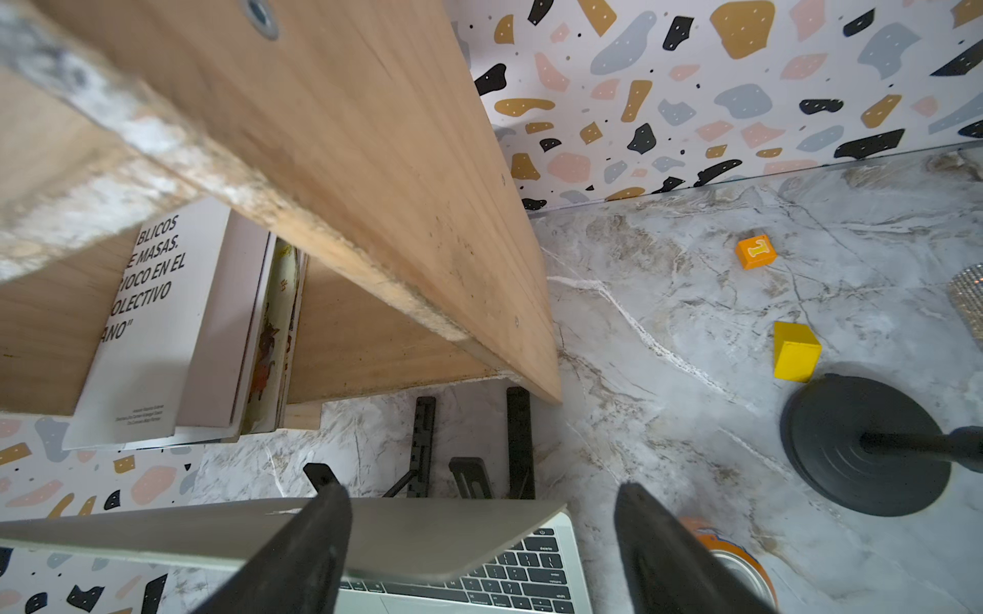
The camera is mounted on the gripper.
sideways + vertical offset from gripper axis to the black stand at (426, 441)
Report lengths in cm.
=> 8.2 centimeters to the left; 27.5 centimeters down.
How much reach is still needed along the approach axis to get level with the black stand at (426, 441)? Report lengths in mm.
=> 277 millimeters.
